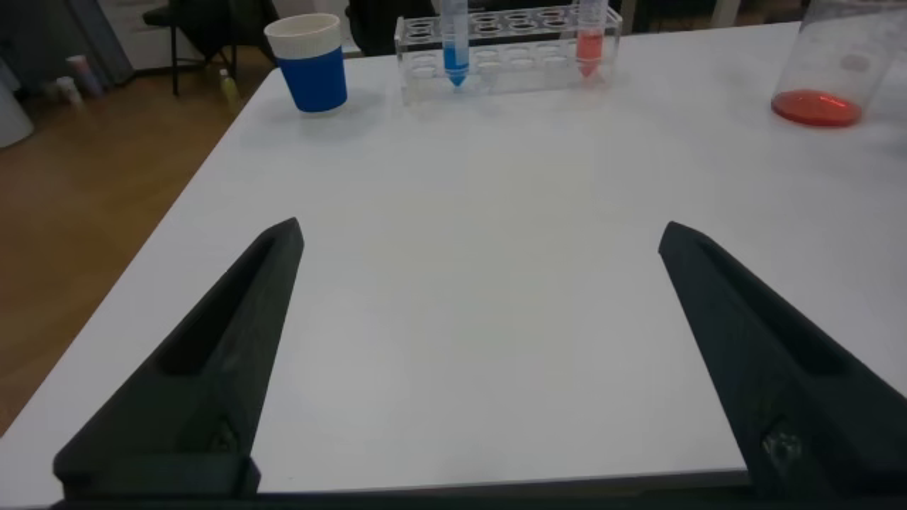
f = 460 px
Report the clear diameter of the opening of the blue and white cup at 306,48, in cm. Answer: 6.8
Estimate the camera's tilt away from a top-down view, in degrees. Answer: 47
